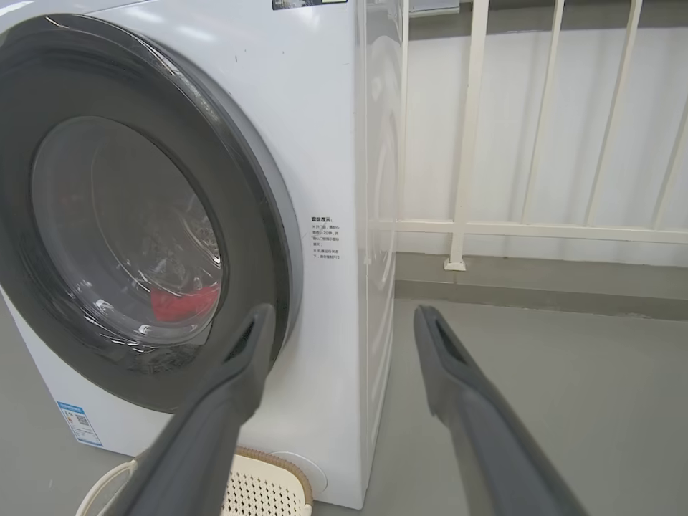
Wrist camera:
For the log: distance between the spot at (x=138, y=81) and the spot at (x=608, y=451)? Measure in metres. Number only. 0.962
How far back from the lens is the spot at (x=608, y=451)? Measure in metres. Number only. 0.668
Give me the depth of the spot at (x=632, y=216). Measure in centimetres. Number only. 122.0
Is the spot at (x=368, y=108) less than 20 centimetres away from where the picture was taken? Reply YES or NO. NO
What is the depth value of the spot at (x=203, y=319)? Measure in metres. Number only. 0.500
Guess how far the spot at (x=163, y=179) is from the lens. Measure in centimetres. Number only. 46.7
